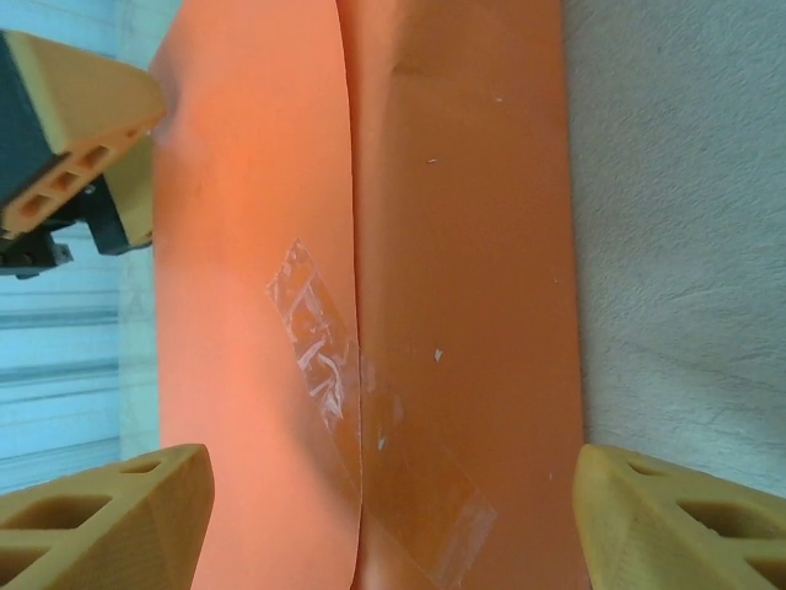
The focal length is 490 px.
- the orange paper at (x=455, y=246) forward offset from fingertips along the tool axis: 2.4 cm.
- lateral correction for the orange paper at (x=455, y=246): Right.
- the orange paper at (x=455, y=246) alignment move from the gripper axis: Right by 1.2 cm / up by 3.6 cm.
